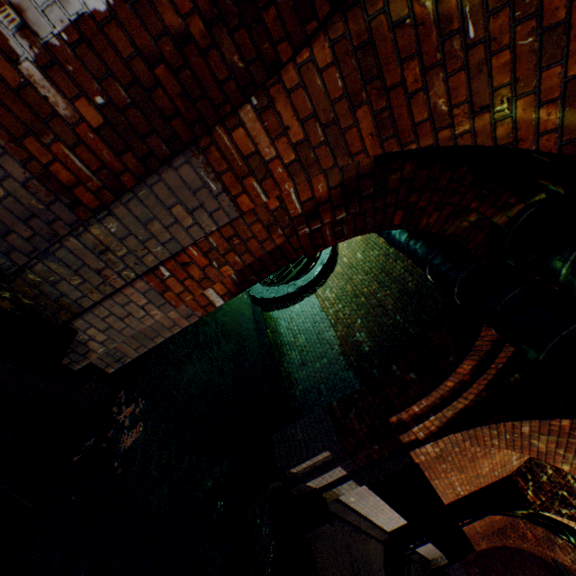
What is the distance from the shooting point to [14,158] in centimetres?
162

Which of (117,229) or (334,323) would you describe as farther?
(334,323)

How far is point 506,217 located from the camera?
249 centimetres

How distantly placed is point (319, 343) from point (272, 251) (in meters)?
4.84

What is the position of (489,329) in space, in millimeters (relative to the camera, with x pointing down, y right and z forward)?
(522, 2507, 3590)

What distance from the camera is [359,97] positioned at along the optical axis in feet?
5.09

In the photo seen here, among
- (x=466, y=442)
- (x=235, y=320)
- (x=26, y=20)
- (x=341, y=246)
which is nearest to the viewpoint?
(x=26, y=20)

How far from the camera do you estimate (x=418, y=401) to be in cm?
418

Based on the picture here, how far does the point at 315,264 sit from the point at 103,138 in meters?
7.14

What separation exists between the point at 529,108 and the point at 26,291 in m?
3.08

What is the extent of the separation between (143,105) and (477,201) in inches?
97.3

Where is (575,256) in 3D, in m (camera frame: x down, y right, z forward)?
(-0.23, 2.04, 2.05)

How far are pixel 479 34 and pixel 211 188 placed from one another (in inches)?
59.7

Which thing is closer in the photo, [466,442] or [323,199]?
[323,199]

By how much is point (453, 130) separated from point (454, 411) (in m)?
4.08

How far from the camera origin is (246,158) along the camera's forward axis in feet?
5.50

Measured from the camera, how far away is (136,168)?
5.82 ft

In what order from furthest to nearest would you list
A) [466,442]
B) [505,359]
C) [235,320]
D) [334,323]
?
[235,320] → [334,323] → [466,442] → [505,359]

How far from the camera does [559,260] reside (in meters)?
2.15

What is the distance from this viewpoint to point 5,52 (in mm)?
1391

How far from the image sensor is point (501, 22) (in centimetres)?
128

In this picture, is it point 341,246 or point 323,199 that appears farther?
point 341,246

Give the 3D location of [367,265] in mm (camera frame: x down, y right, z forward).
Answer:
(-555, 2004, 7246)
